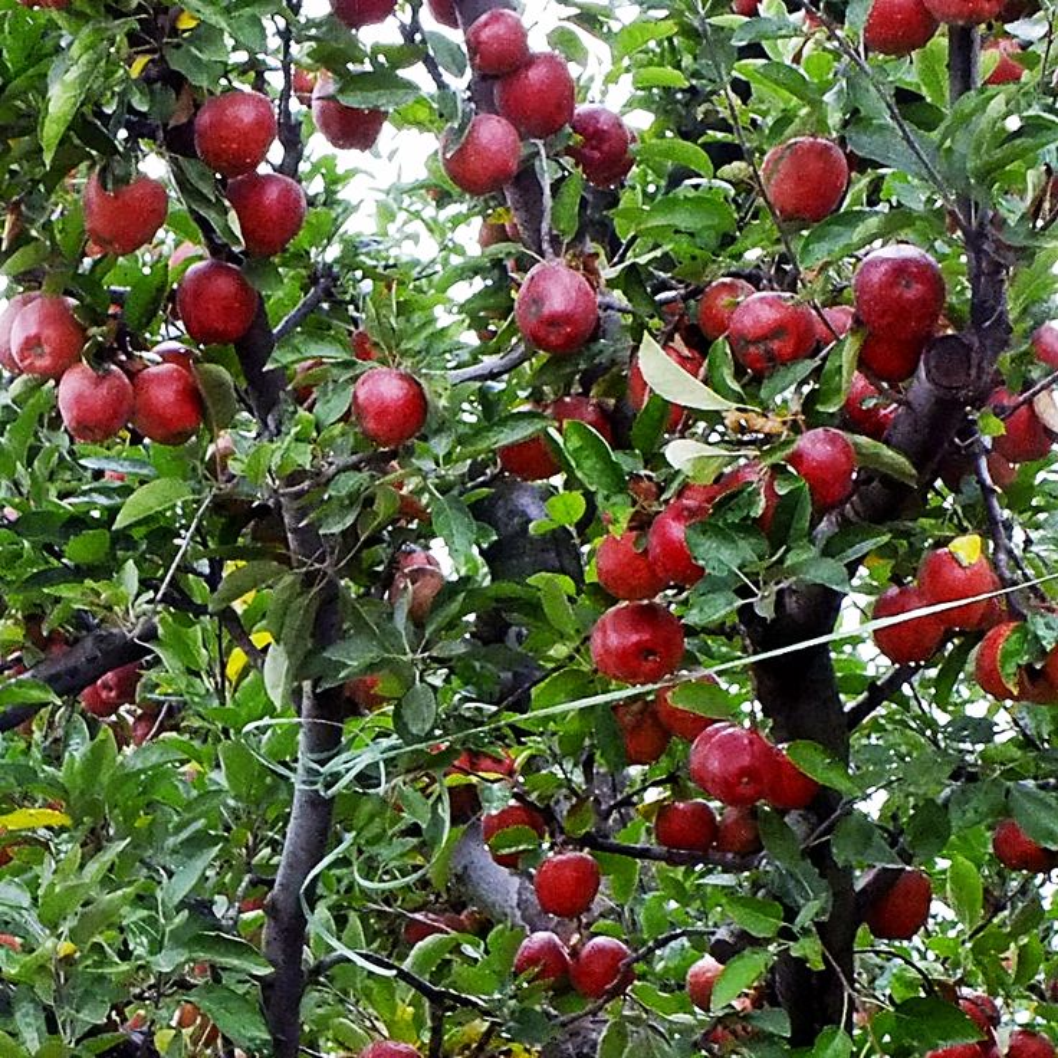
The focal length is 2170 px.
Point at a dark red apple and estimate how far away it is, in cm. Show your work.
Pixel: (805, 178)
Endpoints: (772, 206), (840, 148)
Apparent size = √((840 - 772)² + (206 - 148)²) = 89 px
Actual size ≈ 7.3 cm
Distance from the camera = focal length × actual size / apparent size = 2170 × 7.3 / 89 = 178.0 cm
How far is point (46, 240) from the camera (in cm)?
179.2
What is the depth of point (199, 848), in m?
1.89
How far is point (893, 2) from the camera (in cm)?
164.9
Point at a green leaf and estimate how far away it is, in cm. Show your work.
Pixel: (676, 380)
Endpoints: (638, 352), (726, 410)
Apparent size = √((726 - 638)² + (410 - 352)²) = 105 px
Actual size ≈ 8.0 cm
Distance from the camera = focal length × actual size / apparent size = 2170 × 8.0 / 105 = 165.3 cm
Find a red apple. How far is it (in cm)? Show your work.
Pixel: (637, 643)
Endpoints: (591, 649), (682, 637)
Apparent size = √((682 - 591)² + (649 - 637)²) = 92 px
Actual size ≈ 7.3 cm
Distance from the camera = focal length × actual size / apparent size = 2170 × 7.3 / 92 = 172.2 cm
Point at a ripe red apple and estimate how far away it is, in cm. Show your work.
Pixel: (676, 534)
Endpoints: (666, 580), (695, 485)
Apparent size = √((695 - 666)² + (580 - 485)²) = 99 px
Actual size ≈ 7.6 cm
Distance from the camera = focal length × actual size / apparent size = 2170 × 7.6 / 99 = 166.6 cm
